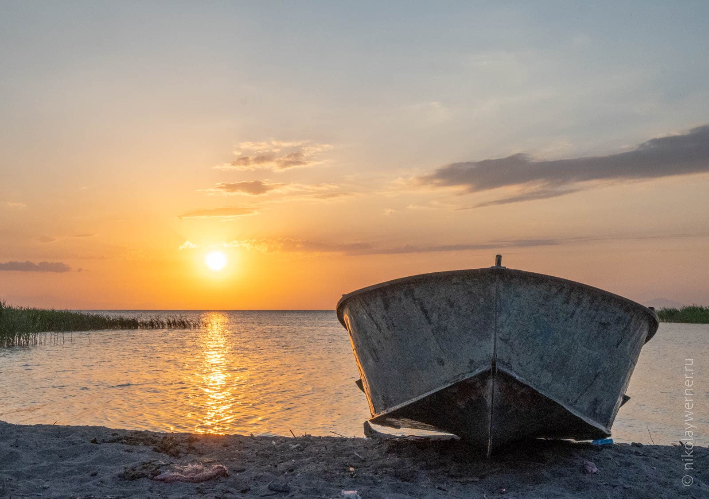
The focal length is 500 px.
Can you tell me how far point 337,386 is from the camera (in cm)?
1389

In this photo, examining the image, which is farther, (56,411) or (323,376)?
(323,376)

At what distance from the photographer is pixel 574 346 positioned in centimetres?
416

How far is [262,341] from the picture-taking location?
118 ft

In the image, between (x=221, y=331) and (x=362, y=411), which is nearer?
(x=362, y=411)

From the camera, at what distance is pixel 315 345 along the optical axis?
101 ft

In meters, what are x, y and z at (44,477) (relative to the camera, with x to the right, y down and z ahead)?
(-2.77, 2.04, 4.46)

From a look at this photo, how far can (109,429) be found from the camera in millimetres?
6516

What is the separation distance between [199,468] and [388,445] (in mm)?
2134

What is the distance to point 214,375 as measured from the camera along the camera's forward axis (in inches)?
649

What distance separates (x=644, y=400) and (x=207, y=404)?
1029 centimetres

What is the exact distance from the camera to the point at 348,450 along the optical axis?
5.68 metres

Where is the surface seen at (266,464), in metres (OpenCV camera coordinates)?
(-0.91, 2.22, 5.14)

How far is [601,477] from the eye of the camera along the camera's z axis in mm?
4520

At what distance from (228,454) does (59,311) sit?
119 feet

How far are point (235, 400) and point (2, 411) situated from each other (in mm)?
4633

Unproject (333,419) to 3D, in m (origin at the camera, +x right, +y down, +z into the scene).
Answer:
(-0.42, 3.29, 9.68)

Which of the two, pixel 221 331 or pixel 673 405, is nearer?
pixel 673 405

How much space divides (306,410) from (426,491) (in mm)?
6657

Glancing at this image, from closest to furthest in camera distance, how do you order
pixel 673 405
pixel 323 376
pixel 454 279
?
1. pixel 454 279
2. pixel 673 405
3. pixel 323 376

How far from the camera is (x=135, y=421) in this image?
29.8 feet

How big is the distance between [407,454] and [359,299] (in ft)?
6.22

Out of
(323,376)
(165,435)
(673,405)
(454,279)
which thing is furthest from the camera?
(323,376)
